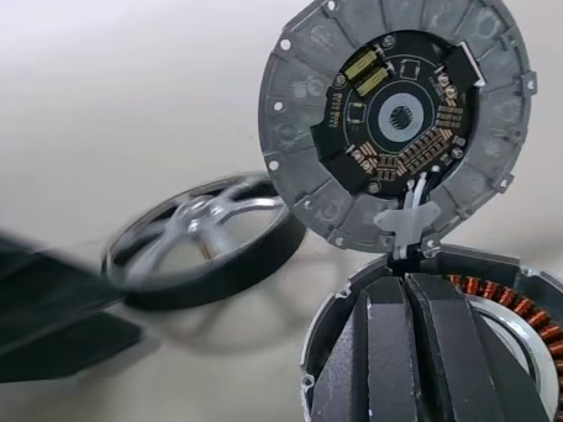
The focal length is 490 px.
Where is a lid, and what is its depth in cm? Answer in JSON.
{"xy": [398, 88], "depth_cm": 15.5}
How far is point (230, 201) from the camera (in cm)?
22.3
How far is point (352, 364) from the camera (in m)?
0.073
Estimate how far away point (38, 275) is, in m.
0.154
